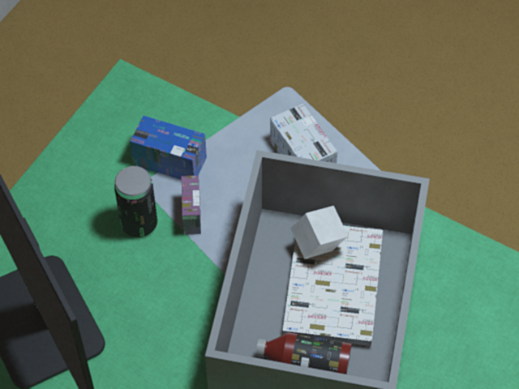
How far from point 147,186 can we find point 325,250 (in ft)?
1.081

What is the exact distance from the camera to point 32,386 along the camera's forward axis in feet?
7.233

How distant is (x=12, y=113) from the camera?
3.473m

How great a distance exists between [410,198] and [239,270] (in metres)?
0.325

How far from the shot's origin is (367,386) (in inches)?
79.64

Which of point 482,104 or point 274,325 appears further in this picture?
point 482,104

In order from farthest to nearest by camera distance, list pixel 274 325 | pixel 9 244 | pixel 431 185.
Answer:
pixel 431 185 > pixel 274 325 > pixel 9 244

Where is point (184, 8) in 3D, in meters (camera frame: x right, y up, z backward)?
(-0.210, 0.521, -3.669)

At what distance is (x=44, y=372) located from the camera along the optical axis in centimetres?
221.2

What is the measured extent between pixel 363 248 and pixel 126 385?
1.578 feet

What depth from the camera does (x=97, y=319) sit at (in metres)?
2.277

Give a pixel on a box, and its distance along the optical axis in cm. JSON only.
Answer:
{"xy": [301, 135], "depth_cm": 239.5}

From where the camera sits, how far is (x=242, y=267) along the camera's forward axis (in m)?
2.250

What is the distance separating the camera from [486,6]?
367.2 centimetres

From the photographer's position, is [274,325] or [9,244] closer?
[9,244]

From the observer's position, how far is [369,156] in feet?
11.141

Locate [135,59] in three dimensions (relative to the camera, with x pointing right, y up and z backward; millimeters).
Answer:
(-339, 368, -3571)

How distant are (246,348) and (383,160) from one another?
4.083ft
